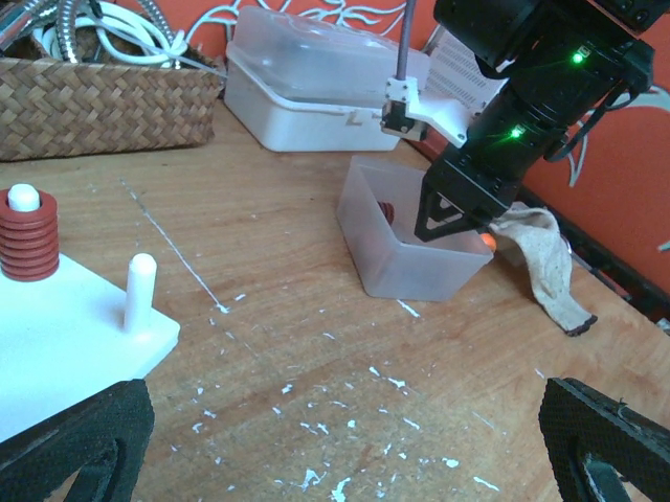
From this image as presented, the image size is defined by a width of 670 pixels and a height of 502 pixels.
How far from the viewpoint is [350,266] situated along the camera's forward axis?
403mm

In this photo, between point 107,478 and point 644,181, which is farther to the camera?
point 644,181

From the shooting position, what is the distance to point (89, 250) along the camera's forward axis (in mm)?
301

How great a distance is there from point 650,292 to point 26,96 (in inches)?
30.72

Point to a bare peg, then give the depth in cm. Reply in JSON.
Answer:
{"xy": [139, 291], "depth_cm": 22.2}

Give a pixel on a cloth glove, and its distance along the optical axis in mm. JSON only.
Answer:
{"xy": [544, 267], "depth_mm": 460}

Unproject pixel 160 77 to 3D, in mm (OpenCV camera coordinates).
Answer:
(-166, -163, 369)

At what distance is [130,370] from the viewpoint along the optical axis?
0.232m

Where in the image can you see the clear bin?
[403,277]

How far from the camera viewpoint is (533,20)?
252 mm

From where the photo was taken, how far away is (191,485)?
0.212 meters

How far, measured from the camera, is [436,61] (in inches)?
29.06

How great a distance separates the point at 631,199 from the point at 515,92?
49.1 cm

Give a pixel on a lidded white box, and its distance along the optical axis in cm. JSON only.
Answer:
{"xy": [314, 78], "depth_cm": 48.0}

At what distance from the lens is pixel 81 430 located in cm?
7.2

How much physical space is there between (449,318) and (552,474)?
0.493 ft

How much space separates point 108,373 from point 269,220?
21.9 centimetres

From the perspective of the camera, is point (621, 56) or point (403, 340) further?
point (403, 340)

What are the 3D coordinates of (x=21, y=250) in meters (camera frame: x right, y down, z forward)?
(-0.184, -0.003, 0.232)

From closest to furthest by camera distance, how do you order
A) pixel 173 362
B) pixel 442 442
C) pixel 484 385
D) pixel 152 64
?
pixel 173 362, pixel 442 442, pixel 484 385, pixel 152 64

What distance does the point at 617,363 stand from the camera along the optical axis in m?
0.449
